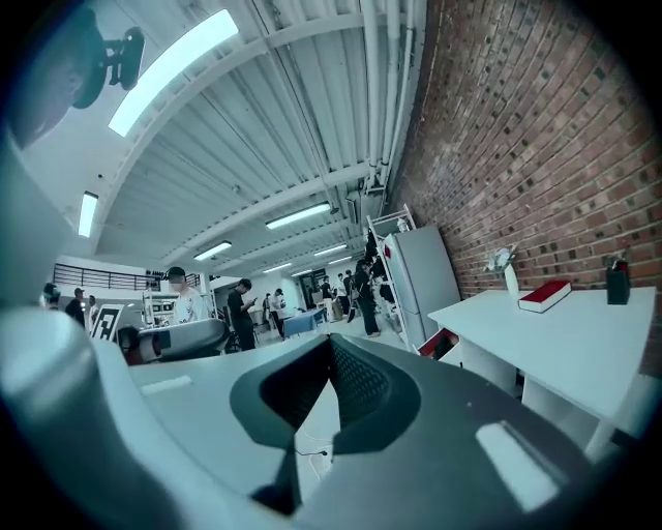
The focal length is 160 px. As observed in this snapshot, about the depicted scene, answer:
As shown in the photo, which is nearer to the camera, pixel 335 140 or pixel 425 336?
pixel 425 336

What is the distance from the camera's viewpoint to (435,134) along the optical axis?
3.321 feet

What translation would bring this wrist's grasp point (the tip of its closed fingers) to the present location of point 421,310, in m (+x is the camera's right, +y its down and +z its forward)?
(0.910, 0.461, 1.299)

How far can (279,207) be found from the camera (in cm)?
297.1

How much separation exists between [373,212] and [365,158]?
143.7 centimetres

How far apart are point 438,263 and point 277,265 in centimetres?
416.5

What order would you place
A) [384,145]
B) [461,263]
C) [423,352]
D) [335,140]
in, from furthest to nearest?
[335,140], [384,145], [461,263], [423,352]

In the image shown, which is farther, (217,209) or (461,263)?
(217,209)

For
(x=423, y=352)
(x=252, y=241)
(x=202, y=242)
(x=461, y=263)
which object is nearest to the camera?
(x=423, y=352)

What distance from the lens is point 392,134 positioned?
54.77 inches

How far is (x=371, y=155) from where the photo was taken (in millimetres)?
1711

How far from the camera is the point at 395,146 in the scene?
5.087 ft

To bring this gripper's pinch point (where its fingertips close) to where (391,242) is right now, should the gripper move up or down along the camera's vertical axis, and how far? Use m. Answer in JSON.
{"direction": "up", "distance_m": 0.226}

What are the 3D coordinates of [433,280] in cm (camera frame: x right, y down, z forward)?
(105.0, 21.7, 143.4)

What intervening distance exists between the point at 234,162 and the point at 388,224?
2327 millimetres

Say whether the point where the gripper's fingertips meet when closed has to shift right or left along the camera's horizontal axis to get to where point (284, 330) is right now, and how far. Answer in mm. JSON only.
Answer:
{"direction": "left", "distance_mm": 867}

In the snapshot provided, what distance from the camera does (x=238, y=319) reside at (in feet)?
7.204

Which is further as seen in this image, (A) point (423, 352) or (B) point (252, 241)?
(B) point (252, 241)

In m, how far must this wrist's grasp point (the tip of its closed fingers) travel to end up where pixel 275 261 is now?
4.819

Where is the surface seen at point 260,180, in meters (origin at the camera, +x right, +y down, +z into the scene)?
(-1.101, -1.206, 2.145)

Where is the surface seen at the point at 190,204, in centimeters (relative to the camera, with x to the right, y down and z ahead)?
(-235.1, -90.9, 201.2)

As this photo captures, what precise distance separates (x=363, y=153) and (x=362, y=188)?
83.8 centimetres

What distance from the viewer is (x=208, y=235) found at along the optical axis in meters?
2.715

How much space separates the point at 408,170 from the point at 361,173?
761 mm

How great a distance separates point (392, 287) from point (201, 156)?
300.8cm

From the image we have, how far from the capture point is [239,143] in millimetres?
1460

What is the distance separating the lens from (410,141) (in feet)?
4.788
